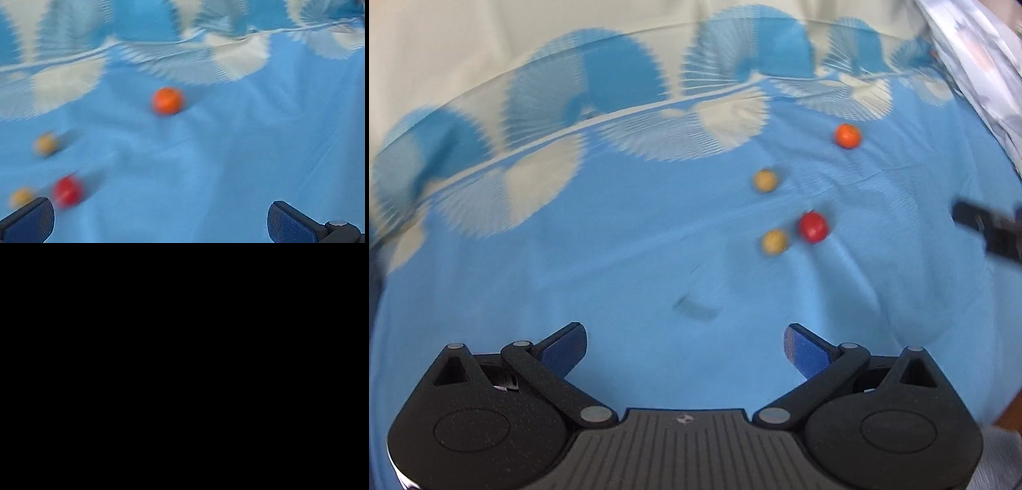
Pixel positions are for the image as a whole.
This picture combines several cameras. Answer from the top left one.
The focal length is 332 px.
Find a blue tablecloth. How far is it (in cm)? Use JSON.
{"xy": [252, 173], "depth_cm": 34.2}
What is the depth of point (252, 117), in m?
0.417
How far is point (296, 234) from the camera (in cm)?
10.3
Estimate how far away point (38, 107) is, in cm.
44.0
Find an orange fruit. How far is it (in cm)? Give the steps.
Position in the image: (166, 101)
Edges: (151, 101), (184, 101)
Size in pixels = 184 − 151 = 33 px
Physical size ≈ 4.2 cm
Distance = focal length × physical size / size in pixels = 332 × 4.2 / 33 = 42.3 cm
